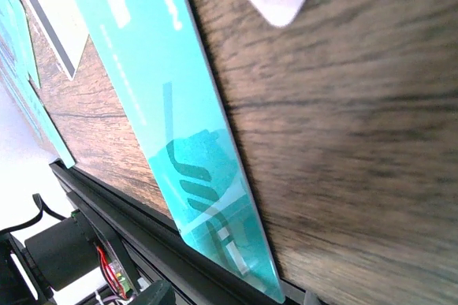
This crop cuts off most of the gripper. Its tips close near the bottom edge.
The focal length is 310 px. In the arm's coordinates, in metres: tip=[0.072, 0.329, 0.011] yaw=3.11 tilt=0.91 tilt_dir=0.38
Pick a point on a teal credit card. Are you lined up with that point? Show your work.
Teal credit card: pixel (147, 42)
Going straight down, the gripper lands at: (244, 297)
Offset right in the picture: about -0.030 m
Offset up in the picture: about 0.068 m
Picture right, in the arm's axes = (cos(yaw), sin(yaw)) = (cos(3.11), sin(3.11)) = (-1.000, 0.032)
Picture up, in the arm's axes = (-sin(yaw), cos(yaw)) = (-0.032, -1.000)
Move = offset right * picture right + offset up * picture up = -0.030 * (-1.000, 0.032) + 0.068 * (-0.032, -1.000) = (0.028, -0.069) m
Target = tip + move = (0.072, 0.329) + (0.028, -0.069) = (0.100, 0.260) m
Length of the move = sqrt(0.028^2 + (-0.069)^2) = 0.074 m
Lined up (within 0.02 m)? 0.074 >= 0.02, so no
